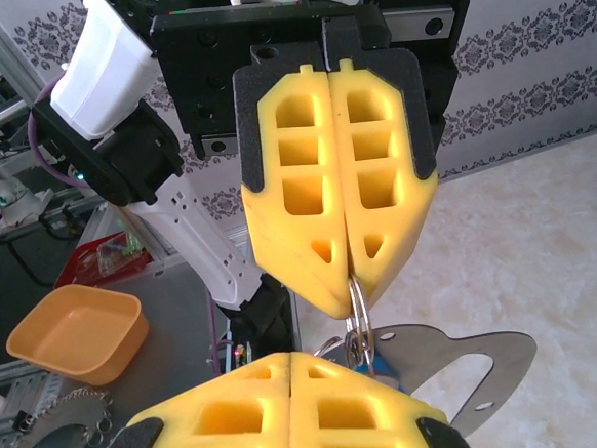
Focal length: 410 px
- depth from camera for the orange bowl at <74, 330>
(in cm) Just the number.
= 80.2
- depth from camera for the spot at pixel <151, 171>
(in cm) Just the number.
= 42.1
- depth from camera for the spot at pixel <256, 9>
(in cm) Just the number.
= 12.3
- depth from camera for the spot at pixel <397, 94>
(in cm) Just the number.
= 11.0
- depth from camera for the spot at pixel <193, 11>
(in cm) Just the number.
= 12.3
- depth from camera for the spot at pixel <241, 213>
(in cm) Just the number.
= 88.6
